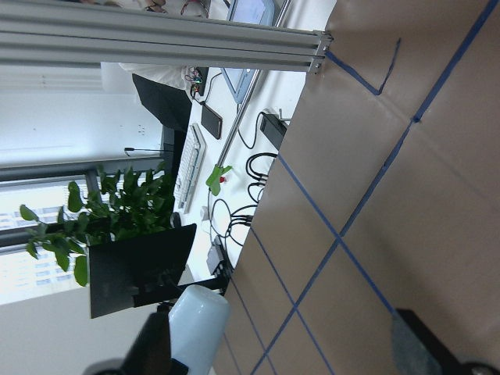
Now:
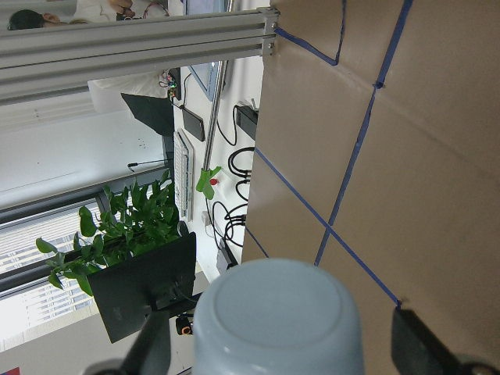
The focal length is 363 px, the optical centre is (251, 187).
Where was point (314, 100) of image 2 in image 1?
[349, 122]
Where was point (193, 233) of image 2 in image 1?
[193, 225]
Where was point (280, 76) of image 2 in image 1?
[320, 94]
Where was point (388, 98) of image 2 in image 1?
[422, 133]
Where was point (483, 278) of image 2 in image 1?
[479, 301]
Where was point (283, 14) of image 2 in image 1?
[337, 41]
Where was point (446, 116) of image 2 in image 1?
[472, 158]
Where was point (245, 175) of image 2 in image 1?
[259, 178]
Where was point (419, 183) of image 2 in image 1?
[436, 210]
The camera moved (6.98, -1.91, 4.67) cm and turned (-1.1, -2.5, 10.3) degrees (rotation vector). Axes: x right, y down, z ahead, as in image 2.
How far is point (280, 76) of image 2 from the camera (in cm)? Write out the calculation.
Match in image 1: (320, 94)
Lens distortion: small
Without the rotation = (320, 94) rotated by (1.1, 2.5, -10.3) degrees = (318, 73)
Parallax in x = 318 - 280 = 38 px
Pixels from centre = 318 - 251 = 67 px
Depth = (focal length * move right - pixels from centre * move ahead) / parallax = (363 * 6.98 - 67 * 4.67) / 38 = (2533.74 - 312.89) / 38 = 2220.85 / 38 = 58.4 cm
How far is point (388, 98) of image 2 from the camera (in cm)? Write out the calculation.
Match in image 1: (422, 133)
Lens distortion: small
Without the rotation = (422, 133) rotated by (1.1, 2.5, -10.3) degrees = (429, 93)
Parallax in x = 429 - 388 = 41 px
Pixels from centre = 429 - 251 = 178 px
Depth = (focal length * move right - pixels from centre * move ahead) / parallax = (363 * 6.98 - 178 * 4.67) / 41 = (2533.74 - 831.26) / 41 = 1702.48 / 41 = 41.5 cm
